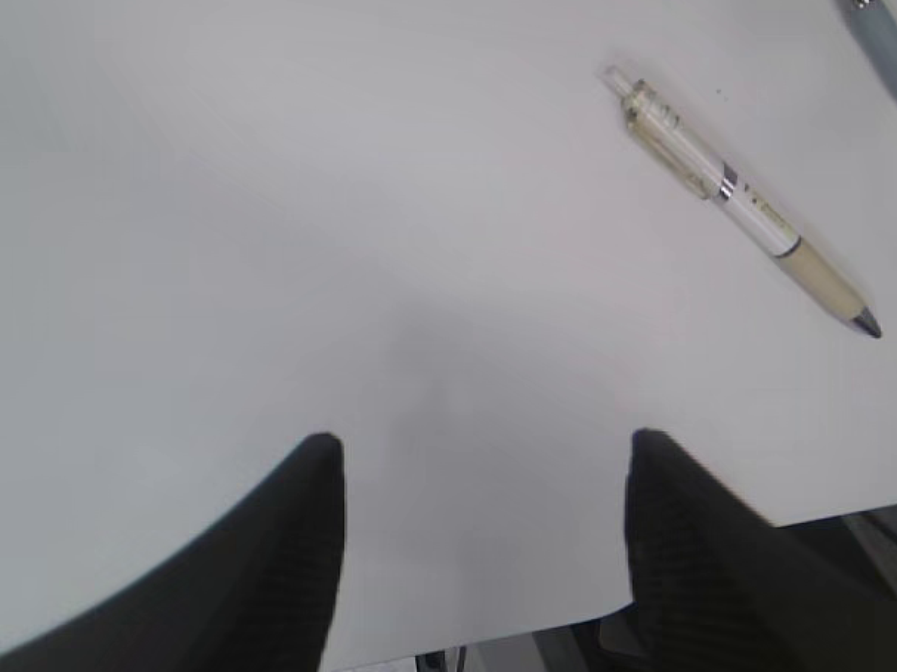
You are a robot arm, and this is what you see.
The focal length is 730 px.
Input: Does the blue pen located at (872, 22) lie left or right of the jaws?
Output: Right.
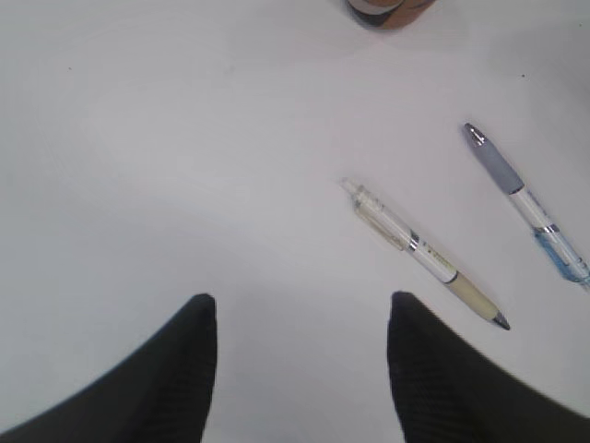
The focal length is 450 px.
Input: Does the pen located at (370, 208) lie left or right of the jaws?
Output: Right.
